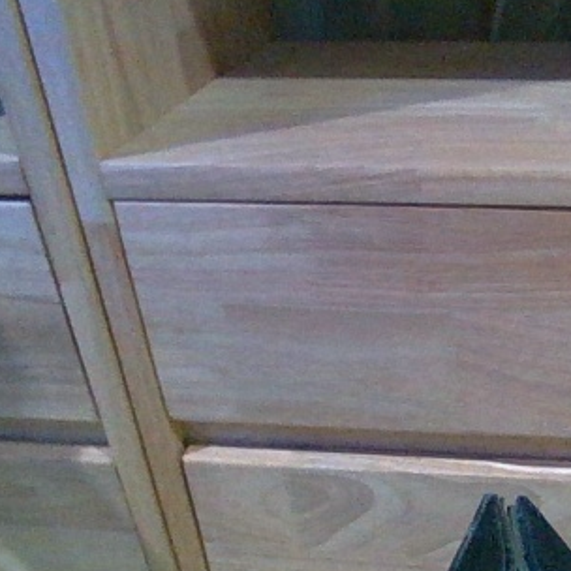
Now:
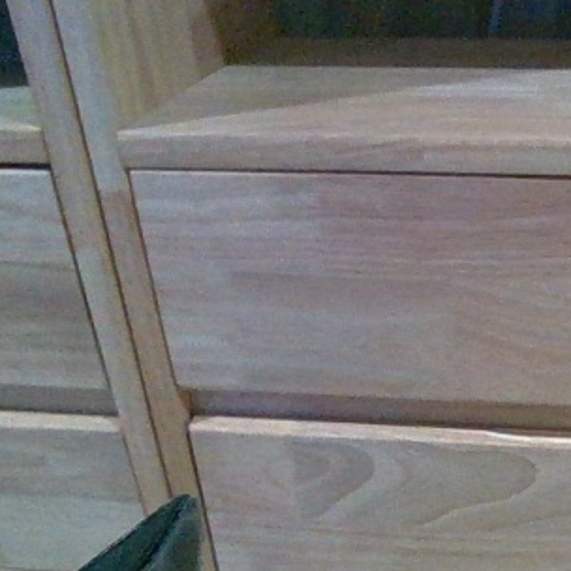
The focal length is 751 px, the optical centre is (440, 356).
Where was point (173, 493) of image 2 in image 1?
[168, 522]
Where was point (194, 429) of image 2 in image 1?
[188, 459]
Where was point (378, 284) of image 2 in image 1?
[376, 317]
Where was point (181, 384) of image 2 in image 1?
[173, 415]
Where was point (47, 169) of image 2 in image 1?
[28, 201]
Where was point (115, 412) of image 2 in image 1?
[106, 443]
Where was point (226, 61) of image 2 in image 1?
[217, 72]
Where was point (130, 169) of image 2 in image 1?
[114, 201]
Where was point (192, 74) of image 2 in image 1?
[180, 91]
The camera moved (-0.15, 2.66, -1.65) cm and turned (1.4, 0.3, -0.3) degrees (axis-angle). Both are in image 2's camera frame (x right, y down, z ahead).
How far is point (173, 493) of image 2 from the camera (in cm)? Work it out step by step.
In image 1: (168, 522)
Lens distortion: small
With the camera's turn undone = (168, 522) rotated by (-1.4, -0.3, 0.3) degrees = (161, 540)
Disparity in y = 540 − 493 = 47 px
Pixels from centre = 540 − 356 = 184 px
Depth = (focal length × move down − pixels from centre × move ahead) ÷ disparity = (751 × 2.66 − 184 × (-1.65)) ÷ 47 = (1997.66 − (-303.6)) ÷ 47 = 2301.26 ÷ 47 = 49.0 cm
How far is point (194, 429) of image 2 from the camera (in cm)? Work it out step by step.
In image 1: (188, 459)
Lens distortion: small
With the camera's turn undone = (188, 459) rotated by (-1.4, -0.3, 0.3) degrees = (182, 477)
Disparity in y = 477 − 429 = 48 px
Pixels from centre = 477 − 356 = 121 px
Depth = (focal length × move down − pixels from centre × move ahead) ÷ disparity = (751 × 2.66 − 121 × (-1.65)) ÷ 48 = (1997.66 − (-199.65)) ÷ 48 = 2197.31 ÷ 48 = 45.8 cm
